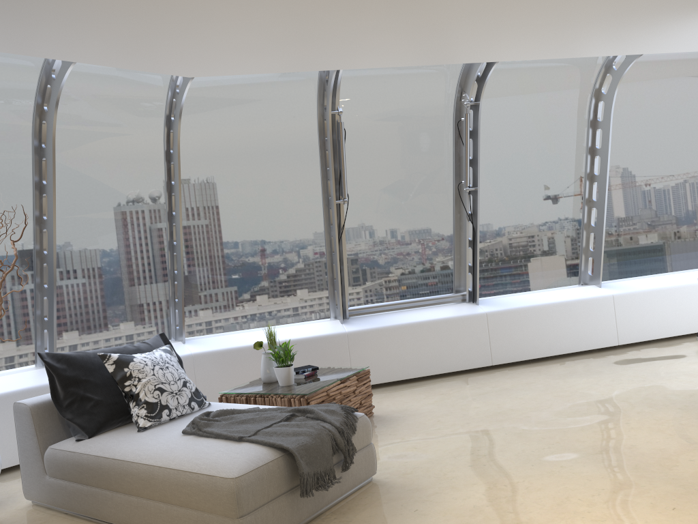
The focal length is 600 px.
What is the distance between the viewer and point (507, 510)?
3090 mm

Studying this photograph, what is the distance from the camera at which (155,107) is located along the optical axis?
5.56m

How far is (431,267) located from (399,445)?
2.83 m

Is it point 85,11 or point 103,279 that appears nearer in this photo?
point 85,11

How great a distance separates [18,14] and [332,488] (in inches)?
123

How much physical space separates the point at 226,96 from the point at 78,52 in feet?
6.18

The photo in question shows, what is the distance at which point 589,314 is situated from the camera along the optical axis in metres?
6.74

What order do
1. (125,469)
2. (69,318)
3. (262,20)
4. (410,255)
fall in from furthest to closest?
1. (410,255)
2. (69,318)
3. (262,20)
4. (125,469)

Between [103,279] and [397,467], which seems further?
[103,279]

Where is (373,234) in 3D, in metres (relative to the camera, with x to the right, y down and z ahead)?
(0.26, -0.30, 6.53)

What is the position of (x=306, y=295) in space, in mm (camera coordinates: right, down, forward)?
(-461, 358, 6544)

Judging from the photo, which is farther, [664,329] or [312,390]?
[664,329]

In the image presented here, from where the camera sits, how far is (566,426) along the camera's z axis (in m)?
4.33

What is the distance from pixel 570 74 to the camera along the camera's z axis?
21.1 ft

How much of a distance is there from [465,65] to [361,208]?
177 cm

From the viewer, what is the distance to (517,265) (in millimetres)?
7040

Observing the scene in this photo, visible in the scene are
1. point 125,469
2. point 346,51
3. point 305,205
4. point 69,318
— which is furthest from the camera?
point 305,205

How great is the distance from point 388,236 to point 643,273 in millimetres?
3369

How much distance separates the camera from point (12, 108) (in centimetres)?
480

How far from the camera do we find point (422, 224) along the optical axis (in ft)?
21.8

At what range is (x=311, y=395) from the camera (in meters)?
4.46

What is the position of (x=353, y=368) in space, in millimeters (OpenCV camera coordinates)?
(38, 920, 5248)

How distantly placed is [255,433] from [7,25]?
8.82 feet
